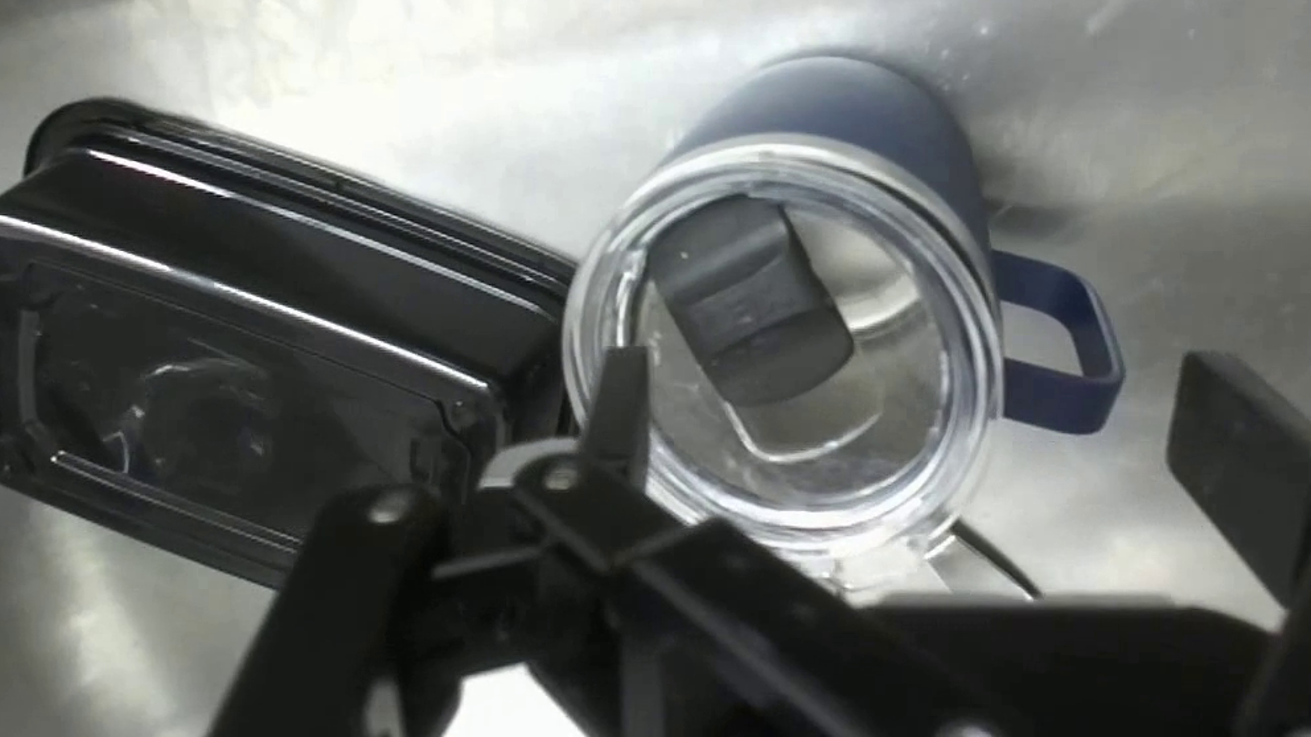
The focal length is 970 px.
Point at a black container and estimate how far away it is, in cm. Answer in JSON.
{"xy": [263, 353], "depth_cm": 28.7}
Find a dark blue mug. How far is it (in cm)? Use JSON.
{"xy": [862, 103], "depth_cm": 22.6}
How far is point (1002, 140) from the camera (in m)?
0.274
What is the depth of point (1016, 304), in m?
0.271
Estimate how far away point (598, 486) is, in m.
0.114
